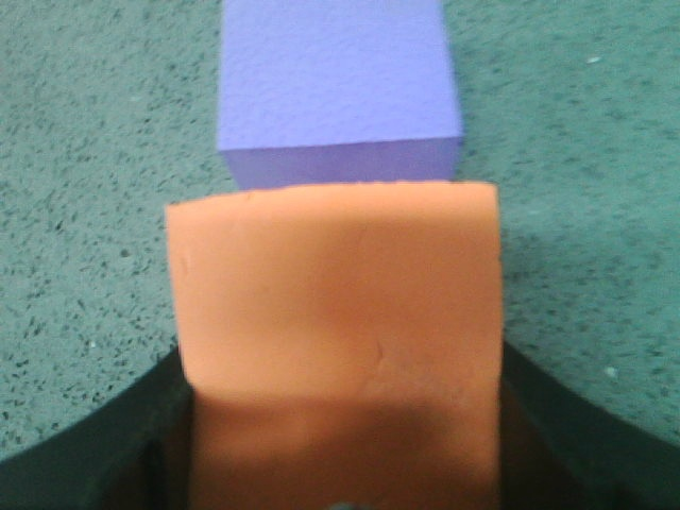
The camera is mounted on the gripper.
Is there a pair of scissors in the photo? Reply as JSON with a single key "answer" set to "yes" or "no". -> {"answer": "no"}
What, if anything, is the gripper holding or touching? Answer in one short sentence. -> The gripper appears to be holding an orange block between its dark fingers.
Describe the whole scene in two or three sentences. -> An orange block fills the lower middle of the view, with dark, blurry gripper fingers on either side of it. Just beyond it is a bluish-purple block. The surface below is dull green with many small pale speckles.
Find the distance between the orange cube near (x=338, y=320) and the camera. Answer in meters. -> Approx. 0.084 metres
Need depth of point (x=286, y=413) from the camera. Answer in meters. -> Approx. 0.085 metres
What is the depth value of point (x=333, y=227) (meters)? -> Approx. 0.084 metres
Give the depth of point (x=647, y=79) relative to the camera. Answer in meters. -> Approx. 0.200 metres
